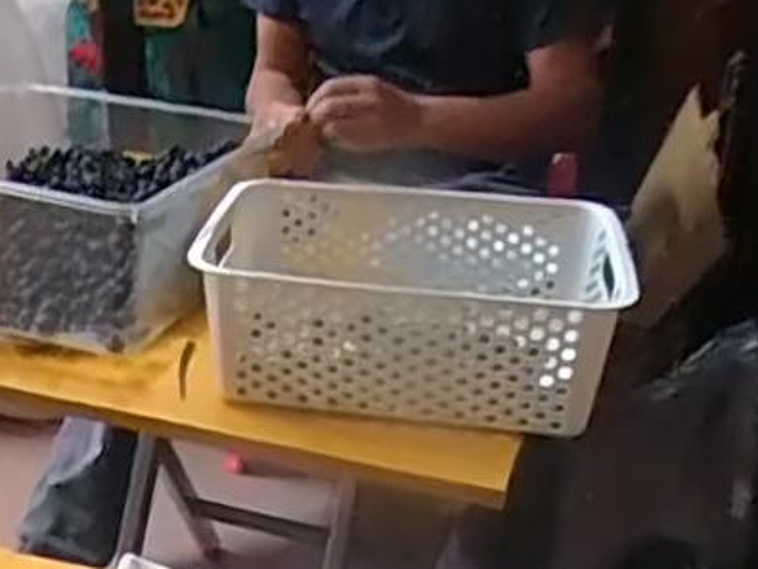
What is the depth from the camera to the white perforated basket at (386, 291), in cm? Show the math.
Opposite edges: (187, 256), (641, 292)
True size across the view ≈ 35.2 cm
Size in pixels = sqrt((641 - 187)^2 + (292 - 256)^2) = 455 px
Focal length ≈ 1080 px
Distance from the camera = focal length * true size / size in pixels = 1080 * 35.2 / 455 = 83.6 cm
